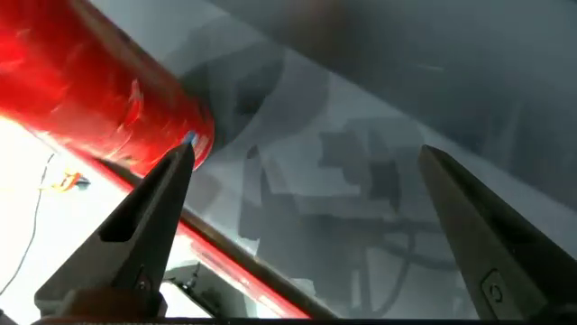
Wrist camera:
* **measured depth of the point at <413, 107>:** 217 mm
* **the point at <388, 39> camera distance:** 235 mm
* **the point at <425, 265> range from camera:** 185 mm
